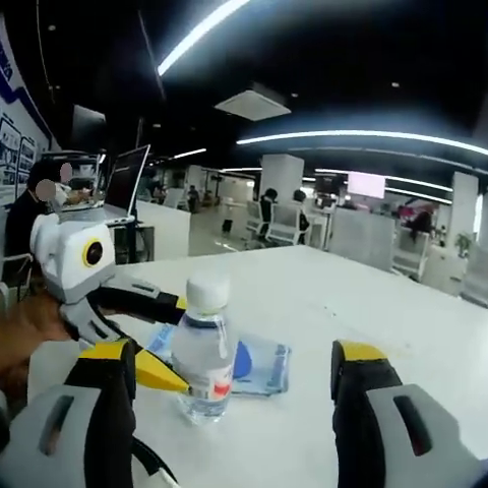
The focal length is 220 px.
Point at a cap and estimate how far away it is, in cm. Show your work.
Location: (207, 287)
Edge pixels: (186, 290), (229, 290)
Span in the image = 229 - 186 = 43 px
Physical span ≈ 3.1 cm
Distance from the camera = focal length × physical span / span in the image = 220 × 3.1 / 43 = 15.9 cm
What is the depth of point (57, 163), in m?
3.286
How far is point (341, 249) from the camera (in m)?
1.336
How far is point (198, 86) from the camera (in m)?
2.676
